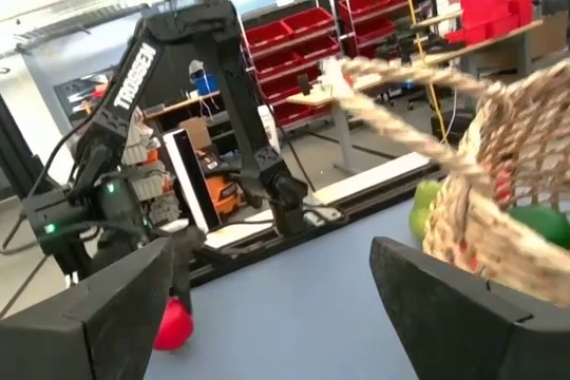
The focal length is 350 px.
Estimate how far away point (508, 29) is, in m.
2.316
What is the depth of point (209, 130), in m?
3.674
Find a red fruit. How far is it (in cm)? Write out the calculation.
Pixel: (176, 327)
Edge pixels: (169, 349), (183, 306)
Size in pixels = √((183 - 169)² + (349 - 306)²) = 45 px
Actual size ≈ 5.5 cm
Depth = focal length · actual size / size in pixels = 350 · 5.5 / 45 = 42.8 cm
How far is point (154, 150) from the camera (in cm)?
284.3
